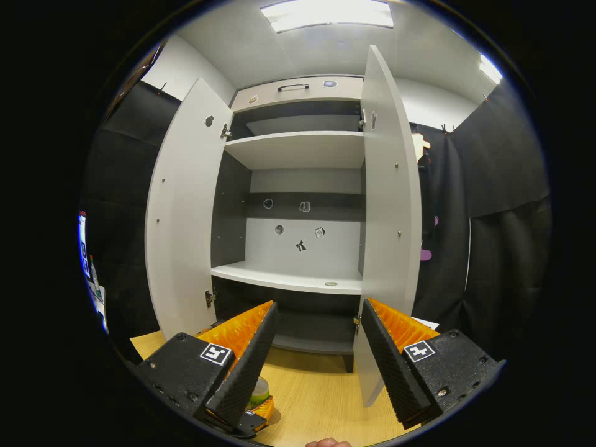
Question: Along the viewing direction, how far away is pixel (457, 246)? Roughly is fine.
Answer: Depth: 75 centimetres.

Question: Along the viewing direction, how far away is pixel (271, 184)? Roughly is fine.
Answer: Depth: 81 centimetres.

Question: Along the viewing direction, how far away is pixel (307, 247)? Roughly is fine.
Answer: Depth: 76 centimetres.

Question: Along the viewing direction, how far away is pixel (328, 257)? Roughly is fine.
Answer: Depth: 73 centimetres.

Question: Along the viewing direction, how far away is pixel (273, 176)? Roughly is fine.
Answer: Depth: 81 centimetres.

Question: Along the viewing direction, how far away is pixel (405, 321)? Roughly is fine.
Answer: Depth: 9 centimetres.

